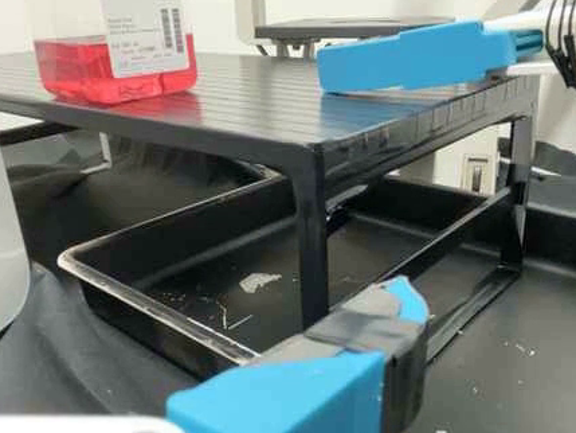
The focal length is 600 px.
Input: Depth estimate for the spot at pixel 121,63, please. Tell me briefly.
Output: In camera coordinates, the spot at pixel 121,63 has a depth of 33.2 cm.
Input: Taking depth into account, what's the distance between the spot at pixel 517,190 and the spot at pixel 455,283? Tell me briefly.
Output: The spot at pixel 517,190 and the spot at pixel 455,283 are 7.9 cm apart.
Input: Need depth of the spot at pixel 73,47 from the camera. Tell me briefly.
Output: From the lens, the spot at pixel 73,47 is about 33.3 cm away.
